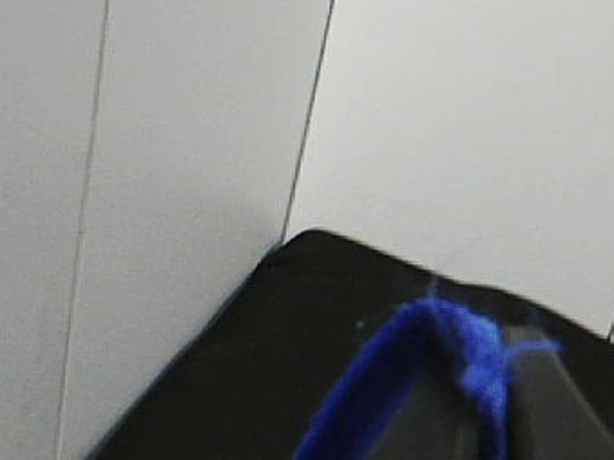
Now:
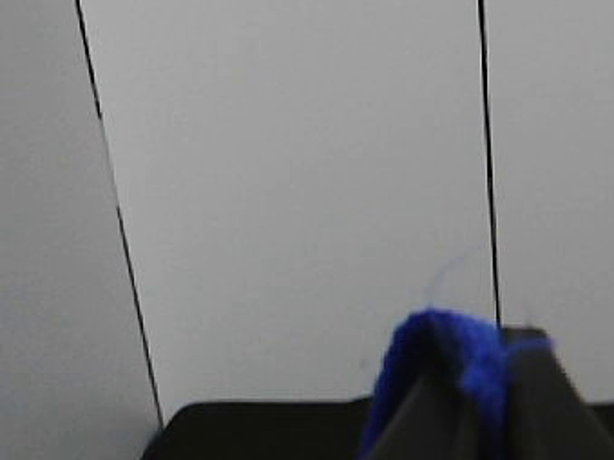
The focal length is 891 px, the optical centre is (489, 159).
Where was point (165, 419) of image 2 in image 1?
[287, 235]
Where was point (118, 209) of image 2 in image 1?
[326, 15]
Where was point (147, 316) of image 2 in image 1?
[310, 128]
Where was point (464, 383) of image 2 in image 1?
on the gripper
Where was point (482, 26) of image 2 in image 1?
out of view
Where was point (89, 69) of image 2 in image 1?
out of view
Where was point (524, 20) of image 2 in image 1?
out of view
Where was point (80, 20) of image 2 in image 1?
out of view
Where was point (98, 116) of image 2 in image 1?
out of view
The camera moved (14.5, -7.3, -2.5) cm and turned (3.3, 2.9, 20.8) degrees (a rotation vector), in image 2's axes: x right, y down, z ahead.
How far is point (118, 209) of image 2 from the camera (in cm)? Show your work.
In image 1: (326, 15)
Lens distortion: small
With the camera's turn undone = (326, 15) rotated by (-3.3, -2.9, -20.8) degrees = (249, 140)
Shift in x = 249 - 118 = 131 px
Pixels from centre = 249 - 489 = -240 px
Depth = (focal length · move right - pixels from centre · move ahead) / shift = (891 · 14.5 - (-240) · (-2.5)) / 131 = (12919.5 - 600) / 131 = 12319.5 / 131 = 94.0 cm
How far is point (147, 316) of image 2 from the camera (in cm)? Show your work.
In image 1: (310, 128)
Lens distortion: small
With the camera's turn undone = (310, 128) rotated by (-3.3, -2.9, -20.8) degrees = (273, 253)
Shift in x = 273 - 147 = 126 px
Pixels from centre = 273 - 489 = -216 px
Depth = (focal length · move right - pixels from centre · move ahead) / shift = (891 · 14.5 - (-216) · (-2.5)) / 126 = (12919.5 - 540) / 126 = 12379.5 / 126 = 98.2 cm
